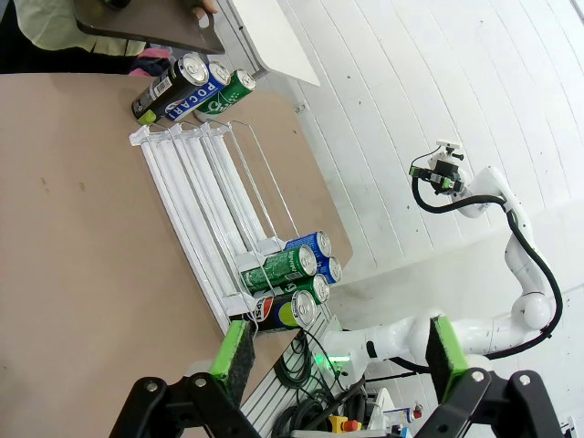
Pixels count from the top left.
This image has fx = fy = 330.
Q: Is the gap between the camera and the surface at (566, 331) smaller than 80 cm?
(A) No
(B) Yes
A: (A) No
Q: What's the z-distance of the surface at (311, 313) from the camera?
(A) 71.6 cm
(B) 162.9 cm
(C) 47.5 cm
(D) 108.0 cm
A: (C) 47.5 cm
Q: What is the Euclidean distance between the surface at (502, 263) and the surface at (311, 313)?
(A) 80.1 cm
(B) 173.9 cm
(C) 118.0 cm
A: (B) 173.9 cm
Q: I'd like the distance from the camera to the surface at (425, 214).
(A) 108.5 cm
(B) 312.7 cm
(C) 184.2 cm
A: (C) 184.2 cm
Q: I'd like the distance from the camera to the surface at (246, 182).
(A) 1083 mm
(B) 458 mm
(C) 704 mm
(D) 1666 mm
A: (C) 704 mm
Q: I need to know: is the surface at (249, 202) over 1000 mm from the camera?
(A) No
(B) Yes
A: (A) No
